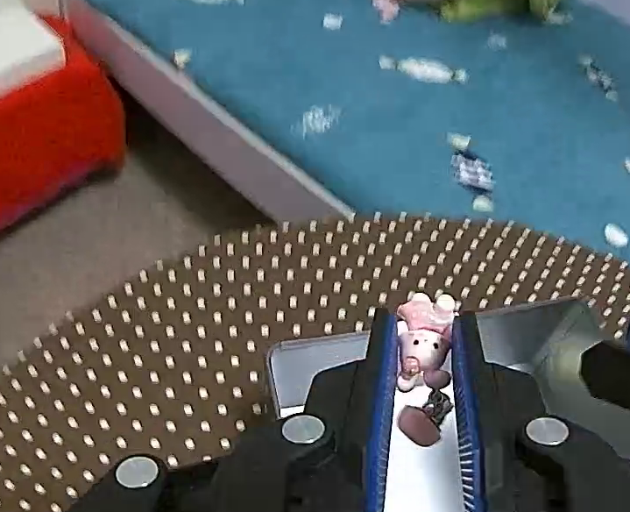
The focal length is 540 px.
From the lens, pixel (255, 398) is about 25.3cm away.
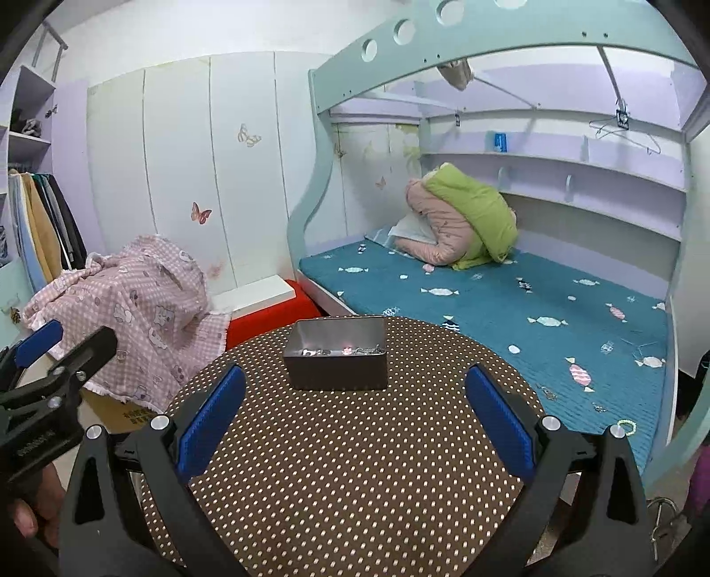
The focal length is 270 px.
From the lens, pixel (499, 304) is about 103.5cm away.
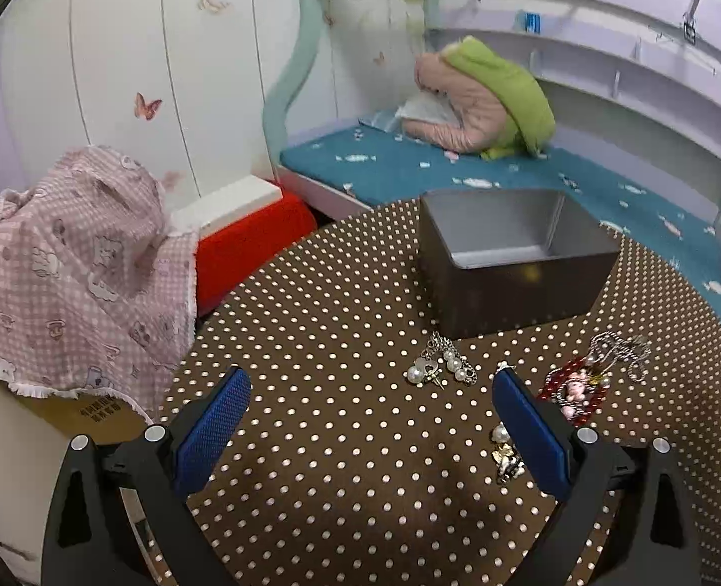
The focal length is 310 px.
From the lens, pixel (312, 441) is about 16.7cm away.
